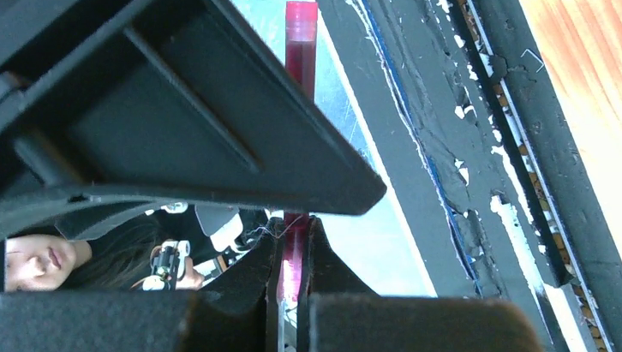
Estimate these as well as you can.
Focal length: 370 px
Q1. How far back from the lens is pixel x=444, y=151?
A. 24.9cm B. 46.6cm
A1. A.

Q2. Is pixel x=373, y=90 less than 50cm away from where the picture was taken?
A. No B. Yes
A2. B.

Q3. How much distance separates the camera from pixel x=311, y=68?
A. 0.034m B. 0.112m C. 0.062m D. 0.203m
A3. B.

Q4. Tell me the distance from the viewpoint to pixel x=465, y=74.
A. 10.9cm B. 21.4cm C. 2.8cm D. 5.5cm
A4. B.

